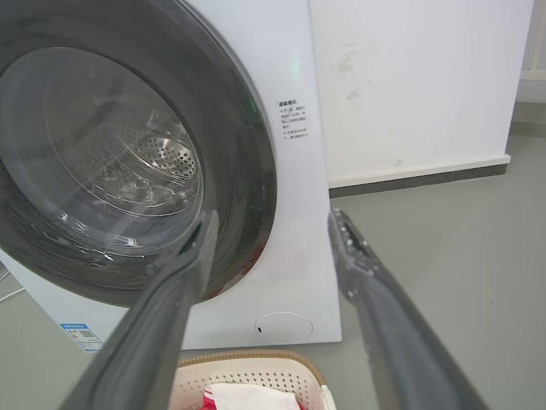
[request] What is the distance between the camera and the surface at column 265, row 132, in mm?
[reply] about 299 mm
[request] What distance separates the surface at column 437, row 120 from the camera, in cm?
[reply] about 90.9 cm
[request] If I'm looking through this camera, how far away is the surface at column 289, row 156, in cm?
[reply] about 36.3 cm
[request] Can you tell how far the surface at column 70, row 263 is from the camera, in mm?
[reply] about 464 mm
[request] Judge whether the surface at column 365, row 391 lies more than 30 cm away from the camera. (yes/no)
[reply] yes
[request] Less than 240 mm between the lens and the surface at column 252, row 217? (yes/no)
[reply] no
